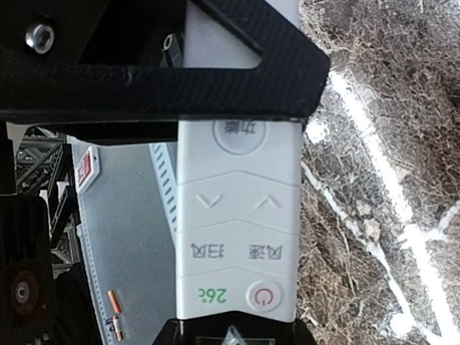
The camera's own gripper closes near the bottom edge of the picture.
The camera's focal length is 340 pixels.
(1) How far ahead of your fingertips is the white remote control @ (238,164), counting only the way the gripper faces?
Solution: 0.6 centimetres.
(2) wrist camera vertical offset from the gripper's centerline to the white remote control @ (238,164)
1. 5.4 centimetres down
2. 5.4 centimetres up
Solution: 2
